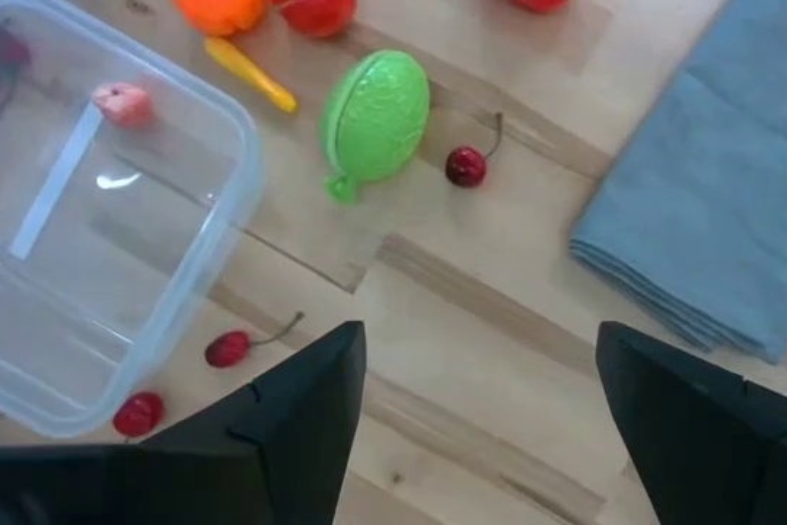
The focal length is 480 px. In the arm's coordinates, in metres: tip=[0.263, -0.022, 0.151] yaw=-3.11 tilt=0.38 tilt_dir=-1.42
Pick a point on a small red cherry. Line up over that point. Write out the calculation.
Small red cherry: at (139, 416)
Where the gripper would land: (483, 300)
Gap right in the picture: about -0.186 m
Gap up in the picture: about -0.063 m
Picture right, in the arm's axes = (cos(yaw), sin(yaw)) = (cos(-3.11), sin(-3.11)) = (-1.000, -0.032)
Picture up, in the arm's axes = (-sin(yaw), cos(yaw)) = (0.032, -1.000)
Move = gap right * picture right + gap up * picture up = -0.186 * (-1.000, -0.032) + (-0.063) * (0.032, -1.000) = (0.184, 0.069) m
Target = tip + move = (0.263, -0.022) + (0.184, 0.069) = (0.447, 0.047) m
Length of the move = sqrt(0.184^2 + 0.069^2) = 0.197 m
Lined up to begin with (within 0.02 m)? 0.197 >= 0.02, so no
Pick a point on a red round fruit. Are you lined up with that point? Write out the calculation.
Red round fruit: at (314, 22)
Where the gripper would land: (483, 300)
Gap right in the picture: about -0.090 m
Gap up in the picture: about 0.147 m
Picture right, in the arm's axes = (cos(yaw), sin(yaw)) = (cos(-3.11), sin(-3.11)) = (-1.000, -0.032)
Picture up, in the arm's axes = (-sin(yaw), cos(yaw)) = (0.032, -1.000)
Move = gap right * picture right + gap up * picture up = -0.090 * (-1.000, -0.032) + 0.147 * (0.032, -1.000) = (0.095, -0.144) m
Target = tip + move = (0.263, -0.022) + (0.095, -0.144) = (0.358, -0.166) m
Length of the move = sqrt(0.095^2 + (-0.144)^2) = 0.173 m
Lined up (within 0.02 m)? 0.173 >= 0.02, so no
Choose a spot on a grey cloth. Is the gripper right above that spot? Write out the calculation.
Grey cloth: at (709, 225)
Where the gripper would land: (483, 300)
Gap right in the picture: about 0.126 m
Gap up in the picture: about 0.043 m
Picture right, in the arm's axes = (cos(yaw), sin(yaw)) = (cos(-3.11), sin(-3.11)) = (-1.000, -0.032)
Picture up, in the arm's axes = (-sin(yaw), cos(yaw)) = (0.032, -1.000)
Move = gap right * picture right + gap up * picture up = 0.126 * (-1.000, -0.032) + 0.043 * (0.032, -1.000) = (-0.125, -0.047) m
Target = tip + move = (0.263, -0.022) + (-0.125, -0.047) = (0.138, -0.069) m
Length of the move = sqrt((-0.125)^2 + (-0.047)^2) = 0.134 m
Lined up (within 0.02 m)? 0.134 >= 0.02, so no
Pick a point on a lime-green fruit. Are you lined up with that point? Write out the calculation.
Lime-green fruit: at (375, 117)
Where the gripper would land: (483, 300)
Gap right in the picture: about -0.054 m
Gap up in the picture: about 0.092 m
Picture right, in the arm's axes = (cos(yaw), sin(yaw)) = (cos(-3.11), sin(-3.11)) = (-1.000, -0.032)
Picture up, in the arm's axes = (-sin(yaw), cos(yaw)) = (0.032, -1.000)
Move = gap right * picture right + gap up * picture up = -0.054 * (-1.000, -0.032) + 0.092 * (0.032, -1.000) = (0.057, -0.090) m
Target = tip + move = (0.263, -0.022) + (0.057, -0.090) = (0.320, -0.112) m
Length of the move = sqrt(0.057^2 + (-0.090)^2) = 0.107 m
Lined up (within 0.02 m)? 0.107 >= 0.02, so no
